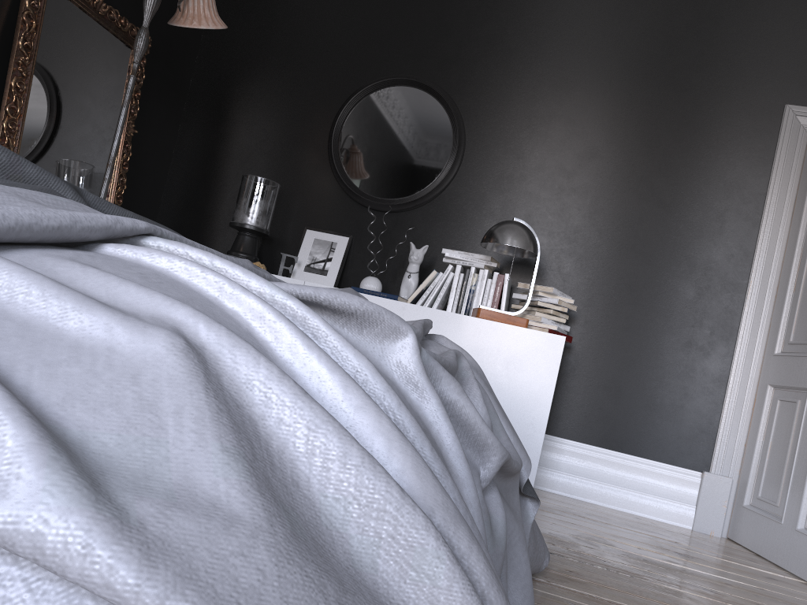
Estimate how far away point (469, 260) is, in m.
4.19
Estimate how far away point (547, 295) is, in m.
4.07
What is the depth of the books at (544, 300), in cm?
405.8
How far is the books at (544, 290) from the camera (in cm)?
404.3
